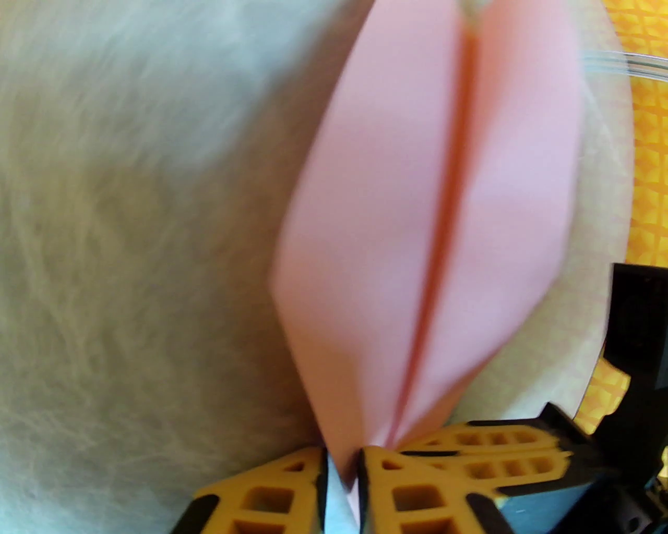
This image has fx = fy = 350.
Work out how far the grey table at [130, 261] is from the camera's viewpoint.

5.3 cm

How far is the folded pink paper at [376, 235] from where the picture was taken?

7.7 cm

Could you tell me how far apart the folded pink paper at [376, 235] and the grey table at [130, 261] really are?

5.1 cm

